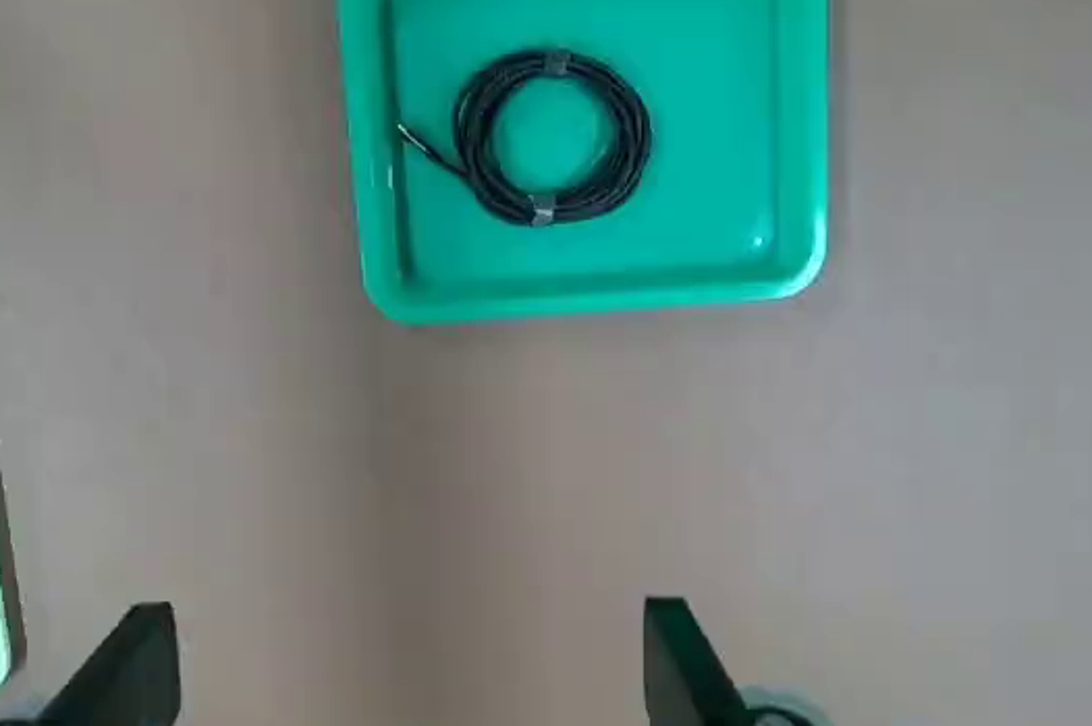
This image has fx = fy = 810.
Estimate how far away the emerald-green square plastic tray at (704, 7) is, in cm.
57.2
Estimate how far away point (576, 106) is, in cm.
58.8
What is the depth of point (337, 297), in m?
0.62
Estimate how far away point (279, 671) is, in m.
0.67
